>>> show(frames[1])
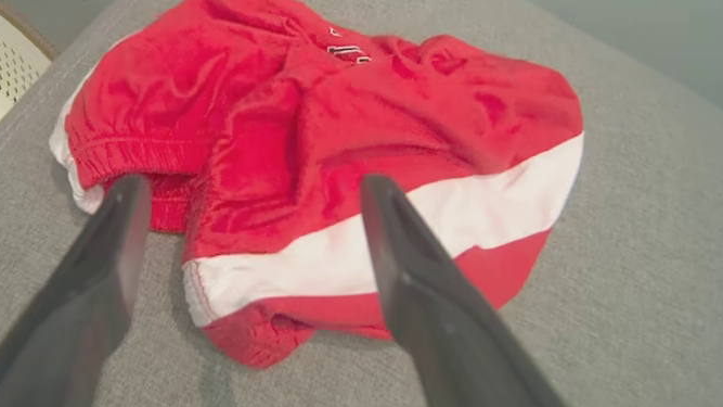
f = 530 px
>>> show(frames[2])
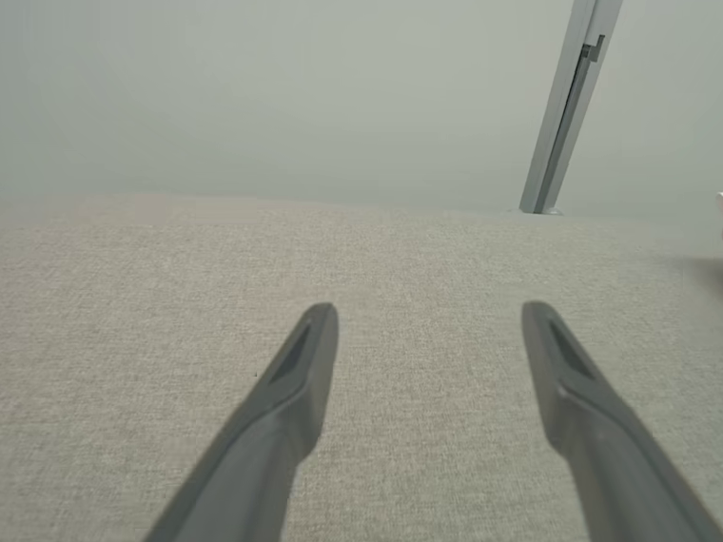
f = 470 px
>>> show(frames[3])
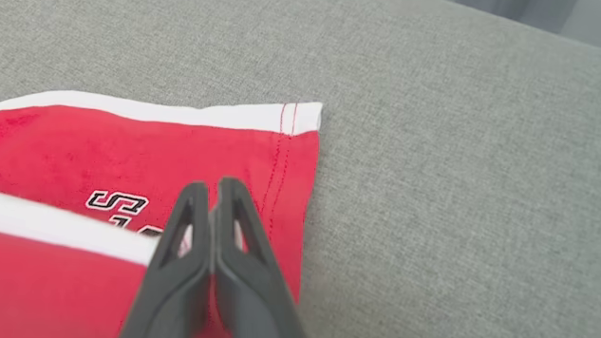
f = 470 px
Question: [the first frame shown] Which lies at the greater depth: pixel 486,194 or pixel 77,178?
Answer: Pixel 486,194.

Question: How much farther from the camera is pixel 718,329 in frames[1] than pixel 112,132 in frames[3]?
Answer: 9.4 cm.

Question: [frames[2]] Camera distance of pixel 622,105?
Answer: Roughly 65.4 cm.

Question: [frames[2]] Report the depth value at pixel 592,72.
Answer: Roughly 63.0 cm.

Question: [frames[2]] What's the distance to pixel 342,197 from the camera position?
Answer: Roughly 70.9 cm.

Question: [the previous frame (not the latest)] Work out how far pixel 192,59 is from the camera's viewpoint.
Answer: Roughly 59.5 cm.

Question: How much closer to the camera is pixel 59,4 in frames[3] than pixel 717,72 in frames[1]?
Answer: 43.1 cm.

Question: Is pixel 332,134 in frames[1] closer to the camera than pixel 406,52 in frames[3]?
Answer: Yes.

